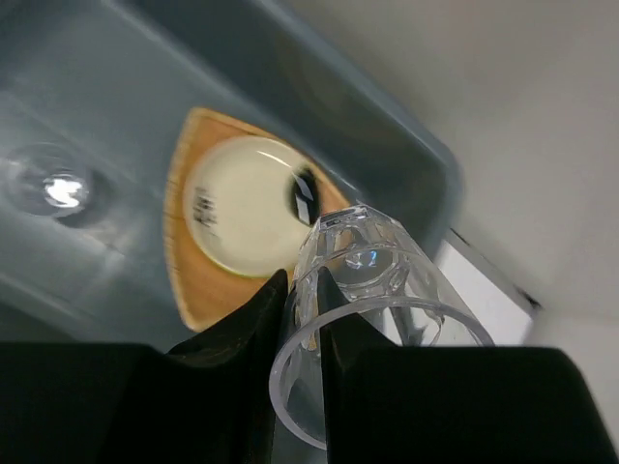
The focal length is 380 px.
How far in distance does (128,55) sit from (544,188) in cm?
45.8

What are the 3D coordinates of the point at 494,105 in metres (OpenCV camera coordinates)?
(0.160, -0.112, 0.342)

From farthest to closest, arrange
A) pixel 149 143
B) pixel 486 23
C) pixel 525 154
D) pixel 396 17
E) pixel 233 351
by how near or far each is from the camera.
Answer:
1. pixel 149 143
2. pixel 525 154
3. pixel 396 17
4. pixel 486 23
5. pixel 233 351

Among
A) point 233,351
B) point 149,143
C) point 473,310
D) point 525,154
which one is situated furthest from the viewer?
point 473,310

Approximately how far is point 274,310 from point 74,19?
0.431 m

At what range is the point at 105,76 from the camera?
1.279 feet

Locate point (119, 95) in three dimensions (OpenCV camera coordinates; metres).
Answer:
(-0.208, -0.140, 0.394)

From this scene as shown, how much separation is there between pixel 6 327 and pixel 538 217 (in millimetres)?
536

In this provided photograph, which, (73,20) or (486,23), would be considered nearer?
(486,23)

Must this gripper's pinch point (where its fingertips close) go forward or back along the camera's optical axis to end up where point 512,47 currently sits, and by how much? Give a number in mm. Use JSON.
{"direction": "forward", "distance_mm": 136}

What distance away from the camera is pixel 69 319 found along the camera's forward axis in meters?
0.366

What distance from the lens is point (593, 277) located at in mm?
472

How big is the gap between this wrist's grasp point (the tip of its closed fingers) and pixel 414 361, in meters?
0.117

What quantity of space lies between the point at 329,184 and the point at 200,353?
380mm

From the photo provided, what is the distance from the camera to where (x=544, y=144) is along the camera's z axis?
1.129 feet

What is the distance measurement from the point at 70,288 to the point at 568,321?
26.94 inches

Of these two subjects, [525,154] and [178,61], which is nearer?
[525,154]

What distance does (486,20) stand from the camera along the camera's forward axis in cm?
28.0

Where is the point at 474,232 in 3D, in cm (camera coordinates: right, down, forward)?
(22.8, 0.5, 55.2)

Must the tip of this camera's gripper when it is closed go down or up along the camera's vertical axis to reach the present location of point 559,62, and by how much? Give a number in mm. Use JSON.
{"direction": "up", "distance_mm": 141}

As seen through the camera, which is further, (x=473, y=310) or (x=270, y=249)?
(x=473, y=310)

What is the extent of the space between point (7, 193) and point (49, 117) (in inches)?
3.29

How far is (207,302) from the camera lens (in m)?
0.368

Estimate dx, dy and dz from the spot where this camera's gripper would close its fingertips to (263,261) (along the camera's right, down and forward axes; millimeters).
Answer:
(-53, 16, 263)

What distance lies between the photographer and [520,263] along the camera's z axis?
54.8 cm

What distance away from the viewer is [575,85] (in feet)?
0.919

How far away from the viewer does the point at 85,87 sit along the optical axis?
382 mm
